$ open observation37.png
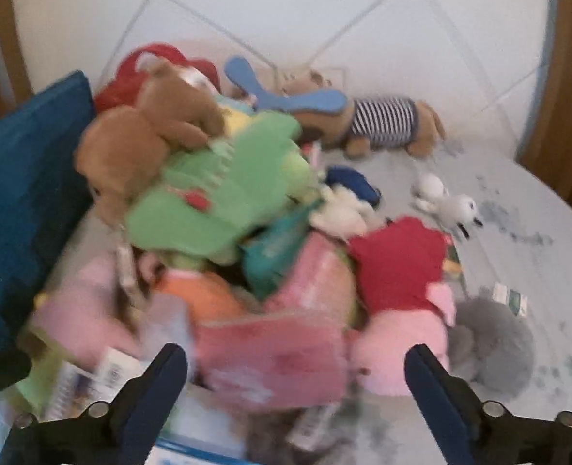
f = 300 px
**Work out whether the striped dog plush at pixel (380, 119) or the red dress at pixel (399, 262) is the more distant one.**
striped dog plush

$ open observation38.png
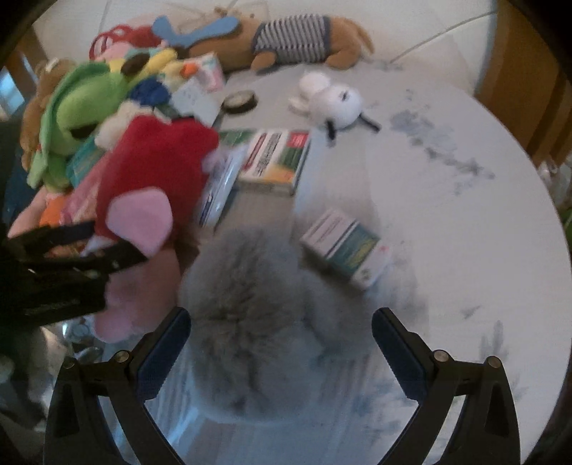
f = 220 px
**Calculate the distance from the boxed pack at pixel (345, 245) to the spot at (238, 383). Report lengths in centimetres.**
11

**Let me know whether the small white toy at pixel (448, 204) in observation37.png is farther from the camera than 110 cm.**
No.

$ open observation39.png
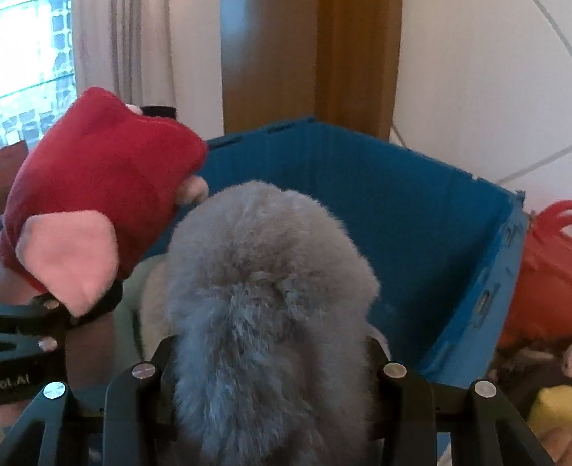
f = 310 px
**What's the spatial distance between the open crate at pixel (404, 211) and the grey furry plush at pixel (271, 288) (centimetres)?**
47

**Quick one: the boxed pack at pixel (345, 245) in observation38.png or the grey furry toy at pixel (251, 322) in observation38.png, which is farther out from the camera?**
boxed pack

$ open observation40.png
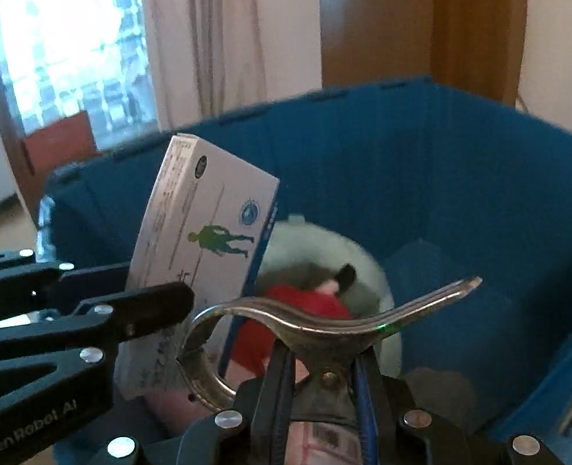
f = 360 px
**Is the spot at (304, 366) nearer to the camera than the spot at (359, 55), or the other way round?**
spot at (304, 366)

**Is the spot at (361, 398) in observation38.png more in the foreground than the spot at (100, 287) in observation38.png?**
No.

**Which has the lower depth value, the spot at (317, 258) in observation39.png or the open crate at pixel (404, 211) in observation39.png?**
spot at (317, 258) in observation39.png

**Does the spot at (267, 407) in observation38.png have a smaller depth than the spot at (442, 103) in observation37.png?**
Yes.

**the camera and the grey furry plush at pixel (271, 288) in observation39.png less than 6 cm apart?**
No.

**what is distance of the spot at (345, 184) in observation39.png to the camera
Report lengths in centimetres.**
57

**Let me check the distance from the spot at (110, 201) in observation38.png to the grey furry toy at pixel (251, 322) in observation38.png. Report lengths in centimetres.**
13

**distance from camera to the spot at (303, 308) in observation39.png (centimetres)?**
9

